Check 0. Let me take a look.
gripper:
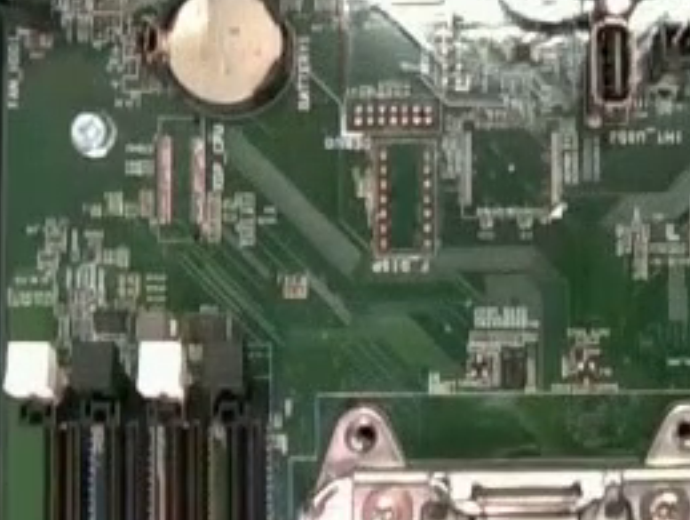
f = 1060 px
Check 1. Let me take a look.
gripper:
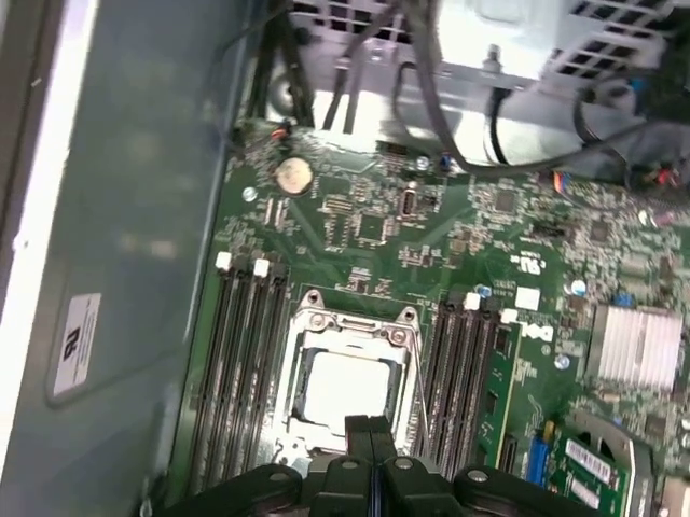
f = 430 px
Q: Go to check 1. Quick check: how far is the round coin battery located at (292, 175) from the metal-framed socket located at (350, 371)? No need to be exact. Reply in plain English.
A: Roughly 0.11 m in a straight line.
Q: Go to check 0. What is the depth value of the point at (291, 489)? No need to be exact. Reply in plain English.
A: Maybe 0.18 m.
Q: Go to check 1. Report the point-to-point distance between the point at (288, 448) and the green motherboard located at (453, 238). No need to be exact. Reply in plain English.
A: Around 0.15 m.
